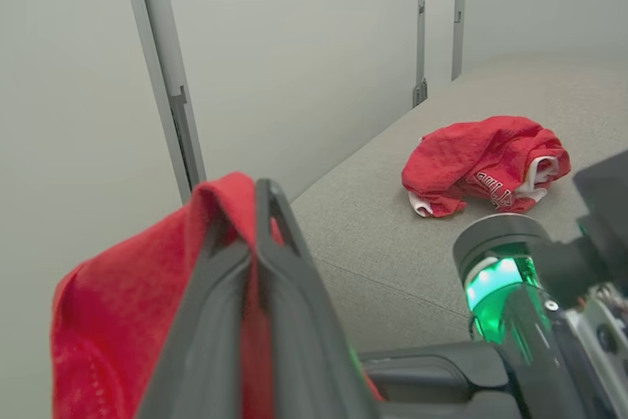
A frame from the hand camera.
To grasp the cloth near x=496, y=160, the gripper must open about nine centimetres.
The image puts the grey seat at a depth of seventy-four centimetres.
